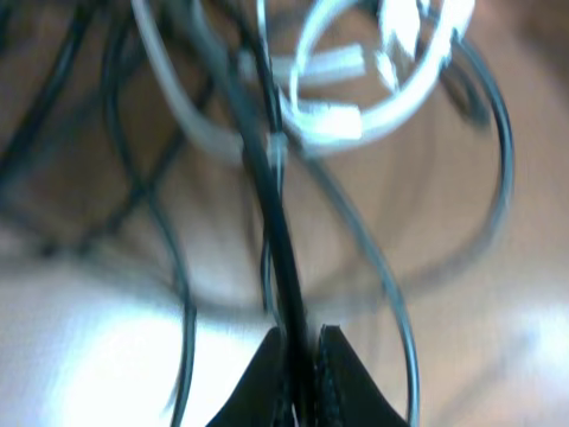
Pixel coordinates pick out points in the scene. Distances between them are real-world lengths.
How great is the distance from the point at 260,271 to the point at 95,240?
0.07 m

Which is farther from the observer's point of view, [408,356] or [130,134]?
[408,356]

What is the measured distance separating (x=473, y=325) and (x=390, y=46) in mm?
158

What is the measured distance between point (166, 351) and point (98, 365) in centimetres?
2.5

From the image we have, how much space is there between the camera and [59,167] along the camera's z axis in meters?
0.14

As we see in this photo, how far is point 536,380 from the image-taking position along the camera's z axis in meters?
0.23

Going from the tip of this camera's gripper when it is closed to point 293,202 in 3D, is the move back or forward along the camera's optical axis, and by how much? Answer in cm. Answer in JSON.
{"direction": "forward", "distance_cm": 7.7}

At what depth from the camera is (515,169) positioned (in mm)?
217

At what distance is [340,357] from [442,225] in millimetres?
147

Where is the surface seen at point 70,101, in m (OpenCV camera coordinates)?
(-0.076, -0.040, 0.141)

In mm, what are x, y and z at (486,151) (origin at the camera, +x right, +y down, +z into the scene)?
(113, -35, 209)

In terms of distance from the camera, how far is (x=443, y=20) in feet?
0.64

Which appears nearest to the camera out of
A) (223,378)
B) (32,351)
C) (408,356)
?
(32,351)

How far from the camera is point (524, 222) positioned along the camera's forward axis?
222mm

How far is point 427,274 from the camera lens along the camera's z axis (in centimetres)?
19.9

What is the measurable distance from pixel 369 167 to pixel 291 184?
0.135ft

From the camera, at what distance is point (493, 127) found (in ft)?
0.69

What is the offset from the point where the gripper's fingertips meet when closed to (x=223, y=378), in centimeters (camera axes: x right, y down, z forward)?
(-3.0, 3.7, 7.1)

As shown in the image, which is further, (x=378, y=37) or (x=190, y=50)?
(x=378, y=37)

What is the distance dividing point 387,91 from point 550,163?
4.92 inches

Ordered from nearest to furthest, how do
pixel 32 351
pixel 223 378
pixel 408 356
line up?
pixel 32 351 → pixel 223 378 → pixel 408 356

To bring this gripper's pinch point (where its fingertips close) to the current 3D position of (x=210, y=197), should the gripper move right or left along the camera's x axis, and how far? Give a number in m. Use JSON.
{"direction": "left", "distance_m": 0.034}

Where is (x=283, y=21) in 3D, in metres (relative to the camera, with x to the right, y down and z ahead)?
(0.000, -0.083, 0.166)

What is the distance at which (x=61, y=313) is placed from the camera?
14.4 centimetres

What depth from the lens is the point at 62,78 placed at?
0.14m

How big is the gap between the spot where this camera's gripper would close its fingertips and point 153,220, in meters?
0.09

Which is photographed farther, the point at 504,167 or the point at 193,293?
the point at 504,167
